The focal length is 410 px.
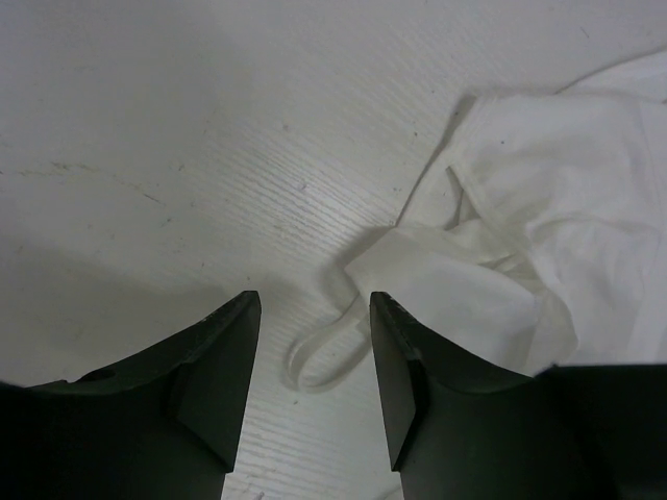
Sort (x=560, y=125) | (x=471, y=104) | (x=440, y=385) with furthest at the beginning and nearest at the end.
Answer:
(x=560, y=125)
(x=471, y=104)
(x=440, y=385)

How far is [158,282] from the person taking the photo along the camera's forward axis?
157mm

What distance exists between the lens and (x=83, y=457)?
0.171ft

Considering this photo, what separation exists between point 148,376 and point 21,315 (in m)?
0.098

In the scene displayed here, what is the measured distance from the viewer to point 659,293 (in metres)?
0.306

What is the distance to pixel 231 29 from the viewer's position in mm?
158

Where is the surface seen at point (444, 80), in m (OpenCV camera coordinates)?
(0.060, -0.088, 0.203)

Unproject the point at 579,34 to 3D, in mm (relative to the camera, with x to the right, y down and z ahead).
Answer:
(153, -133, 241)

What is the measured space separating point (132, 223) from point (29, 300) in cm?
4.3

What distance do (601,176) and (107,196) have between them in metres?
0.285

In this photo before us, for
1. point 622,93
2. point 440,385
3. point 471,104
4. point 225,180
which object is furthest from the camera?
point 622,93

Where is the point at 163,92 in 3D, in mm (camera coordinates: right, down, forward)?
(-61, -61, 150)

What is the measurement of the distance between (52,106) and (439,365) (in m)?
0.148

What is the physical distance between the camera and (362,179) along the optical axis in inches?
7.44

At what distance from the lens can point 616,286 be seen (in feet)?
0.920

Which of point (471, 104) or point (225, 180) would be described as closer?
point (225, 180)

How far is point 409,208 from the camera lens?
0.201 meters

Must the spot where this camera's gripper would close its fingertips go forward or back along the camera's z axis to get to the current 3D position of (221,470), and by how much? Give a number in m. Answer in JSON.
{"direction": "back", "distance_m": 0.046}

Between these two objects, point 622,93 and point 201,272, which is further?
point 622,93

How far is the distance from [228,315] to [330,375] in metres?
0.091

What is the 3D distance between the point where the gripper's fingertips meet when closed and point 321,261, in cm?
3.8

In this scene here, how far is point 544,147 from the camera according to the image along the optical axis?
0.779 ft

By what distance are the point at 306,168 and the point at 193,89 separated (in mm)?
55

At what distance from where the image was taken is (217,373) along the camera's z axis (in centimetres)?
10.0

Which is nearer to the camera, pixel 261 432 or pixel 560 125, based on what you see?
pixel 261 432

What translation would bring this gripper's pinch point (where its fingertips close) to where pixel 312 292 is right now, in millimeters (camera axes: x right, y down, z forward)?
(-1, 0, 35)

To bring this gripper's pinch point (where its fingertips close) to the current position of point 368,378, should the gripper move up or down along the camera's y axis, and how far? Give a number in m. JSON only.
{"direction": "down", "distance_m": 0.044}
